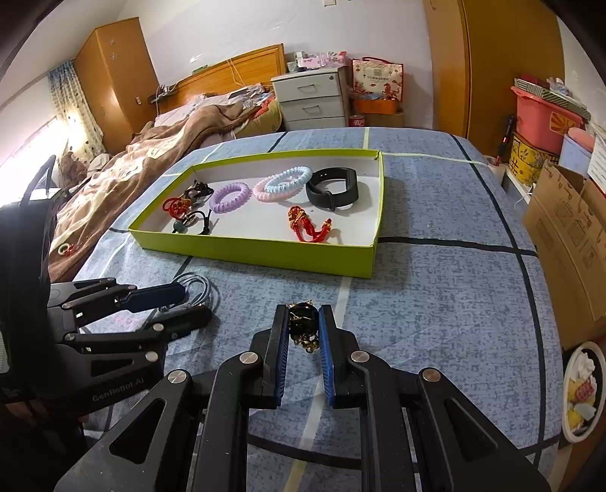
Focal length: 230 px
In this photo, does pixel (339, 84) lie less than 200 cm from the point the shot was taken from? Yes
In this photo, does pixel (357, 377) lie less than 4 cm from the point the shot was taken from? No
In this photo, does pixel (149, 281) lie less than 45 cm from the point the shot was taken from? Yes
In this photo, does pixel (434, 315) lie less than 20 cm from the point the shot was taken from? Yes
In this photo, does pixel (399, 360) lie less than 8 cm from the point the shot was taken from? No
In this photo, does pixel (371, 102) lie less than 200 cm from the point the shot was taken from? Yes
